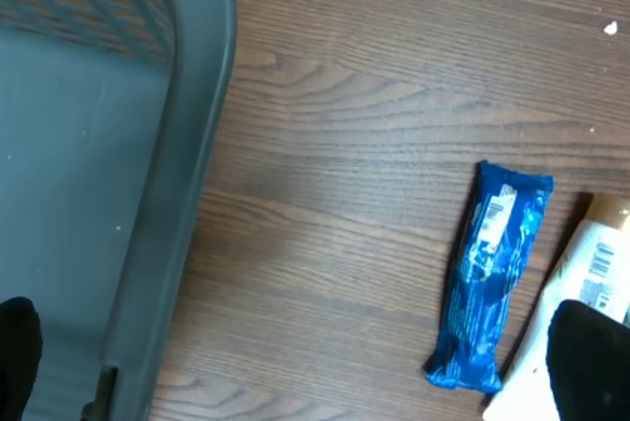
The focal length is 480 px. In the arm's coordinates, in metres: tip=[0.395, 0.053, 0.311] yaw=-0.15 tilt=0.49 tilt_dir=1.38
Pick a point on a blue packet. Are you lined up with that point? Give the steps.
Blue packet: pixel (511, 201)
Going straight down, the gripper lands at: (278, 208)
Offset right in the image ~ 0.186 m
Offset up in the image ~ 0.008 m
Image right, in the arm's axes = (cos(yaw), sin(yaw)) = (cos(-0.15), sin(-0.15)) = (0.989, -0.149)
Image up, in the arm's axes = (-sin(yaw), cos(yaw)) = (0.149, 0.989)
Move = offset right * image right + offset up * image up = 0.186 * (0.989, -0.149) + 0.008 * (0.149, 0.989) = (0.185, -0.020) m
Goal = tip + move = (0.395, 0.053) + (0.185, -0.020) = (0.580, 0.033) m
Distance to move = sqrt(0.185**2 + (-0.020)**2) = 0.186 m
Lined up (within 0.02 m)? 0.186 >= 0.02, so no
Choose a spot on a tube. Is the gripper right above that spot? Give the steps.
Tube: pixel (598, 272)
Going straight down, the gripper lands at: (278, 208)
Offset right in the image ~ 0.248 m
Offset up in the image ~ -0.047 m
Image right, in the arm's axes = (cos(yaw), sin(yaw)) = (cos(-0.15), sin(-0.15)) = (0.989, -0.149)
Image up, in the arm's axes = (-sin(yaw), cos(yaw)) = (0.149, 0.989)
Move = offset right * image right + offset up * image up = 0.248 * (0.989, -0.149) + (-0.047) * (0.149, 0.989) = (0.238, -0.083) m
Goal = tip + move = (0.395, 0.053) + (0.238, -0.083) = (0.633, -0.030) m
Distance to move = sqrt(0.238**2 + (-0.083)**2) = 0.252 m
Lined up (within 0.02 m)? 0.252 >= 0.02, so no
